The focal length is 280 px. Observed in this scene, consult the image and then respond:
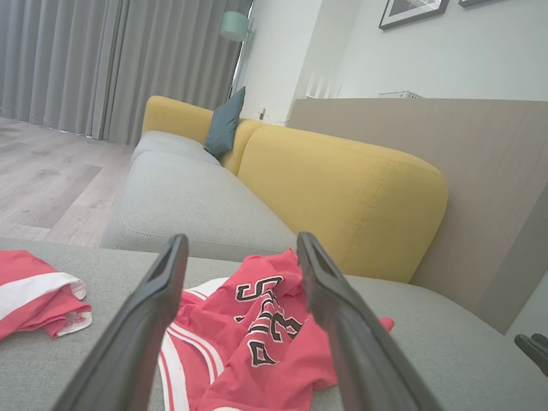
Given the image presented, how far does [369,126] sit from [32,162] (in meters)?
2.12

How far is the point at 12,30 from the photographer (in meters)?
2.59

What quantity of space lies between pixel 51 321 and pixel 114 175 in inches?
81.10

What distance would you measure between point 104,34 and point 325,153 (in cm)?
331.9

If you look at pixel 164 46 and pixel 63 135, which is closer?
pixel 63 135

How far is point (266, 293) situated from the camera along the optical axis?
12.92 inches

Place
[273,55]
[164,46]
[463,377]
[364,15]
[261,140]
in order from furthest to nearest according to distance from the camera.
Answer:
[164,46] → [273,55] → [364,15] → [261,140] → [463,377]

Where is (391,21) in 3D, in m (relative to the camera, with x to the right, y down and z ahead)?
(0.638, -1.008, 1.614)

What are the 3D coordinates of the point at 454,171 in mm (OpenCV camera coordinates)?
(540, -102, 900)

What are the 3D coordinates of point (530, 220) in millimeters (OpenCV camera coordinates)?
(620, 37, 723)

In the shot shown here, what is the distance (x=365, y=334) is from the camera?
65mm

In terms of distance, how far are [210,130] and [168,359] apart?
78.10 inches

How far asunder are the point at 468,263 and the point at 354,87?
1.37 metres

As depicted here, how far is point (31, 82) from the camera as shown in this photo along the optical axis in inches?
109.51

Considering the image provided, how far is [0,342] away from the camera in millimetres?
214

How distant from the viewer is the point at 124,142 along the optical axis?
3346 mm

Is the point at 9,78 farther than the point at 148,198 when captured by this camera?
Yes

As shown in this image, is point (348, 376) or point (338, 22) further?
point (338, 22)

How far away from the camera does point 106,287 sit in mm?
332

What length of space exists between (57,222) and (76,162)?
1.16 metres

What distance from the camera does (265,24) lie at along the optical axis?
2.87 m

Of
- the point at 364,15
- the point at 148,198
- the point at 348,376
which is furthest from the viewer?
the point at 364,15

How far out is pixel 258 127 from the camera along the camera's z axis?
178.1cm
